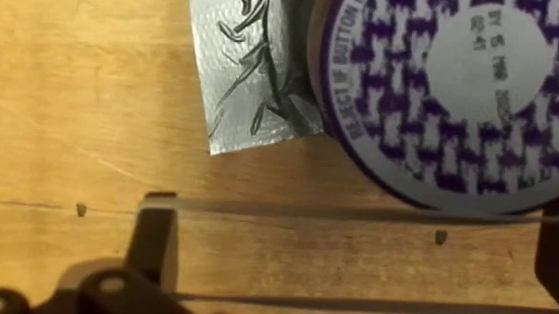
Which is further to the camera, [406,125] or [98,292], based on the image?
[406,125]

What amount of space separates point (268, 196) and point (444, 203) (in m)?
0.152

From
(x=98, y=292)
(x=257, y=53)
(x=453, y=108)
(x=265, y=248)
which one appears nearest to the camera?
(x=98, y=292)

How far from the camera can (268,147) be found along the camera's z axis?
0.934 feet

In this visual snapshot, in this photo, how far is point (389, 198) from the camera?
0.947 feet

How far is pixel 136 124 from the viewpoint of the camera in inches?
11.22

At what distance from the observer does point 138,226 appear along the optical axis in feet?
0.445

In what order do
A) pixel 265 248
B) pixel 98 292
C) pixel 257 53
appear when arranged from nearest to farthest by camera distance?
pixel 98 292 → pixel 257 53 → pixel 265 248

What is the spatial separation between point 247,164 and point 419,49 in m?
0.158

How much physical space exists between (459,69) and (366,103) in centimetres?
1.9

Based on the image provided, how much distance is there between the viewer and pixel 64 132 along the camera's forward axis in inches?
11.32

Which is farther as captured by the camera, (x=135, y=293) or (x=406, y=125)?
(x=406, y=125)

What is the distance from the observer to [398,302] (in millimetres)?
300

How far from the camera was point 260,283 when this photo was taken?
0.988 feet

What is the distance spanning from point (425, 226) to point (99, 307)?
20.3 cm

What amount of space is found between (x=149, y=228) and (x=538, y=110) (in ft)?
0.265

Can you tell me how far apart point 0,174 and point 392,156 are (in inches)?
8.29

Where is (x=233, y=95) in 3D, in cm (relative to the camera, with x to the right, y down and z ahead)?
(-1.9, -2.6, 27.9)

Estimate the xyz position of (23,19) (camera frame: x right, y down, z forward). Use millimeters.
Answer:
(-107, -57, 276)

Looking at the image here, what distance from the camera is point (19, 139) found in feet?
0.949

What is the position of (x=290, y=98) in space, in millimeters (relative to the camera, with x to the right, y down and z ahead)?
(4, -24, 276)

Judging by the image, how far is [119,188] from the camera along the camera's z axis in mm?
292

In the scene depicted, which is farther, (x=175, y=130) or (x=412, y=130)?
(x=175, y=130)
